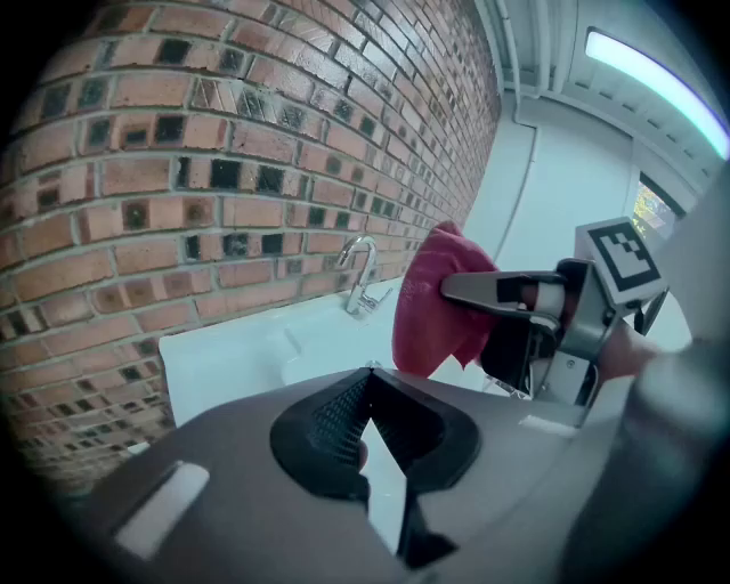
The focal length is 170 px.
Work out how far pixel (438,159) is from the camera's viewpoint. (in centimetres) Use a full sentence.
The estimated depth of pixel (438,159) from the camera is 58.1 cm.
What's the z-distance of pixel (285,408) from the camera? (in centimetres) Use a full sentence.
Seen from the camera, pixel (285,408) lies at a depth of 6.1 cm.
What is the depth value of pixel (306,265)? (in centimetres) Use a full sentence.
The estimated depth of pixel (306,265) from the camera is 40.7 cm.
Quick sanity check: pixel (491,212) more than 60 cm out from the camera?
Yes.
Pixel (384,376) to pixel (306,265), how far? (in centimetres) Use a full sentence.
distance from pixel (384,376) to pixel (306,265) is roughly 36.7 cm
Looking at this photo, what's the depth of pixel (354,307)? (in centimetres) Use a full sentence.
Pixel (354,307) has a depth from the camera of 53.3 cm.
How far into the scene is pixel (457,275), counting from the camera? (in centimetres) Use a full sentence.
The distance between the lens and pixel (457,275) is 14.2 cm.
